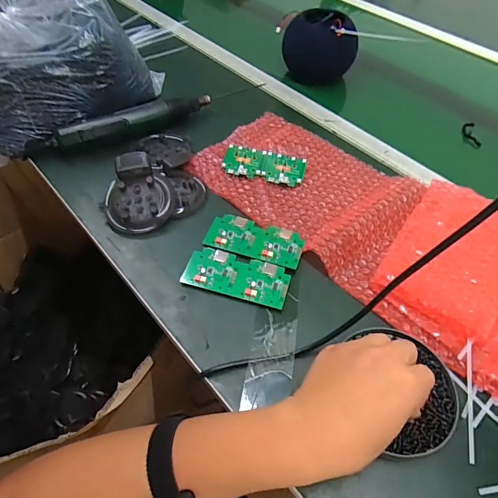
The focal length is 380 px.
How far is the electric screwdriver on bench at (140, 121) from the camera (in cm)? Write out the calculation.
Opposite edges: (57, 143), (209, 97)
Actual size ≈ 24.1 cm
Apparent size = √((209 - 57)² + (143 - 97)²) = 159 px
Distance = focal length · actual size / apparent size = 380 · 24.1 / 159 = 57.6 cm
